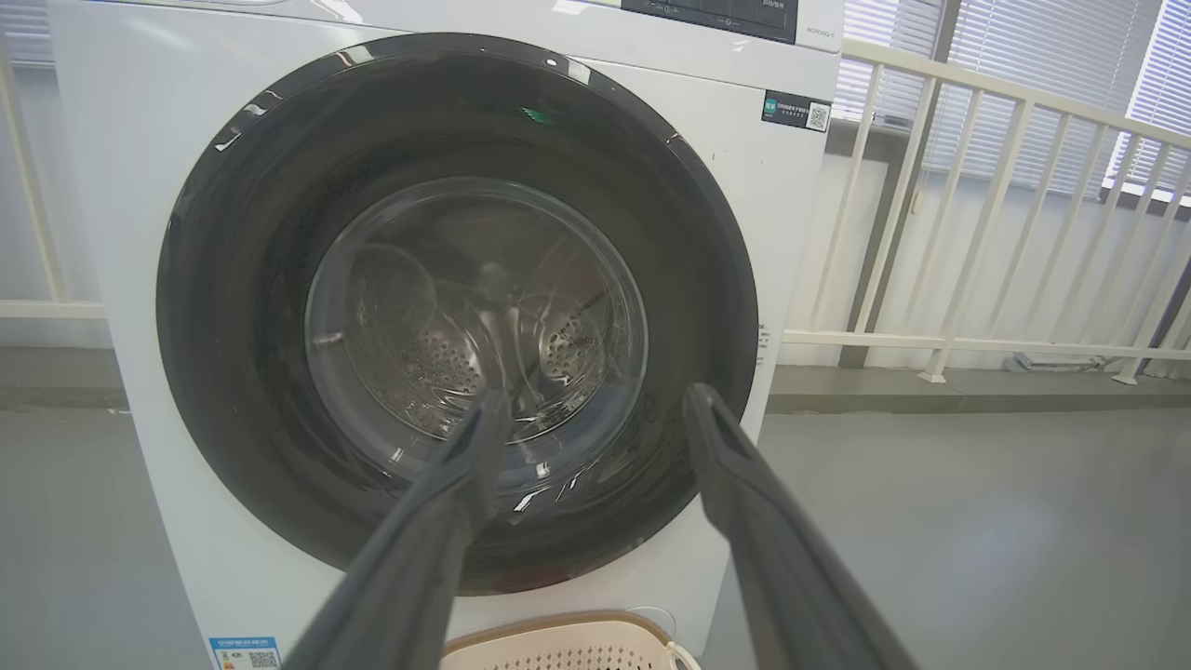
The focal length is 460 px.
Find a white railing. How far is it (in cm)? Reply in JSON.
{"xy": [1073, 110], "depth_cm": 134.0}
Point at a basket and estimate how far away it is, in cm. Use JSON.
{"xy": [584, 640], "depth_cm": 51.4}
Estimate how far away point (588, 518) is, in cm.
44.4
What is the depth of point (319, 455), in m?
0.39
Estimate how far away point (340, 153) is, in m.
0.32
